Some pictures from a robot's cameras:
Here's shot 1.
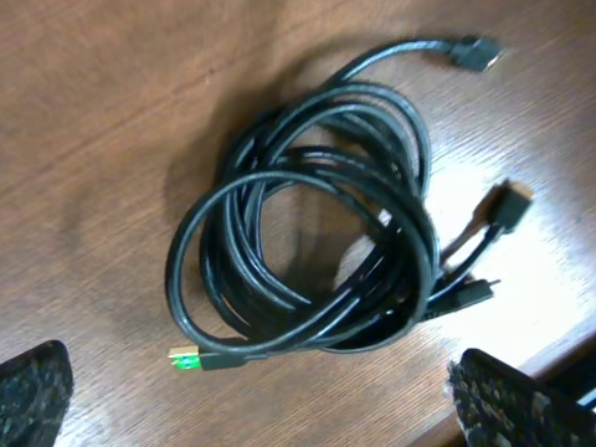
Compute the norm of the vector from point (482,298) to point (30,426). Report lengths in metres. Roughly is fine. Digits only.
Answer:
0.20
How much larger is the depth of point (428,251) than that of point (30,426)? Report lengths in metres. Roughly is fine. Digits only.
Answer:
0.09
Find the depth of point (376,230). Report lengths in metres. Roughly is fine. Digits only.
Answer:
0.20
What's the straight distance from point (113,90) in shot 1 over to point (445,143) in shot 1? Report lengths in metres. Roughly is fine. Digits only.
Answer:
0.16
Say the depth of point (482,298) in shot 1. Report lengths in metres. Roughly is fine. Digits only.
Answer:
0.21
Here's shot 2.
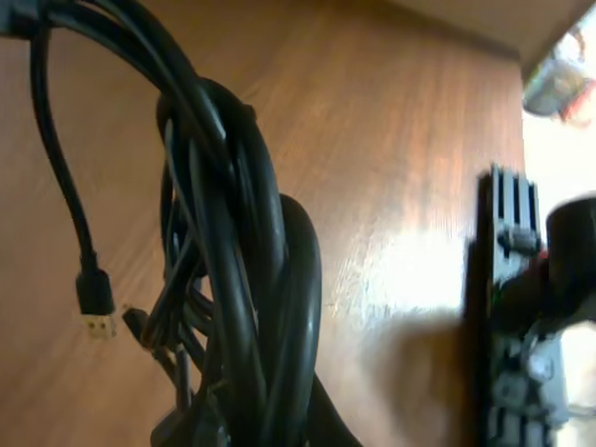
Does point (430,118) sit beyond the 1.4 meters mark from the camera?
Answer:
no
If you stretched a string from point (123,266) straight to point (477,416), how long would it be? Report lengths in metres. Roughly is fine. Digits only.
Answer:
0.35
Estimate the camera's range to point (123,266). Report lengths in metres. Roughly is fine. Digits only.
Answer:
0.36
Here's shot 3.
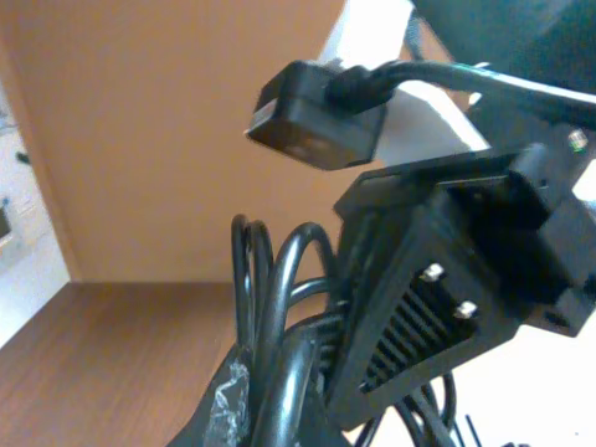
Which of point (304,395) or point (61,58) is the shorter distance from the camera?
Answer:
point (304,395)
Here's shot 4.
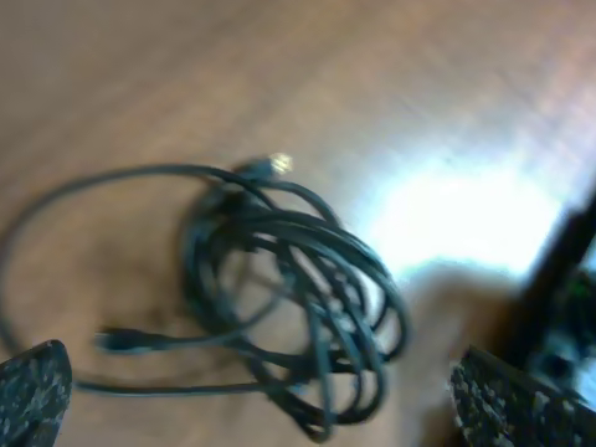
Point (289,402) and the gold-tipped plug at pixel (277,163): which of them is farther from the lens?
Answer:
gold-tipped plug at pixel (277,163)
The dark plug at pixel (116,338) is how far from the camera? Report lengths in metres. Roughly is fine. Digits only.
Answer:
0.24
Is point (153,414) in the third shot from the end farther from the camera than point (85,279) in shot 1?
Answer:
yes
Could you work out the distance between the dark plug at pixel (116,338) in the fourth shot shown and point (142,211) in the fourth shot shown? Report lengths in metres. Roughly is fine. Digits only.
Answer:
0.08
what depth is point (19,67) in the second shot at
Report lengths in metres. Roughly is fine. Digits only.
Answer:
0.46
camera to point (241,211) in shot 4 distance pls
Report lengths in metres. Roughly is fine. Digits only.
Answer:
0.28
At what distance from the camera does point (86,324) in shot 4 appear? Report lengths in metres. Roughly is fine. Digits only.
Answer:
0.24
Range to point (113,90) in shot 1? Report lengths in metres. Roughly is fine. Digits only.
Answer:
0.16
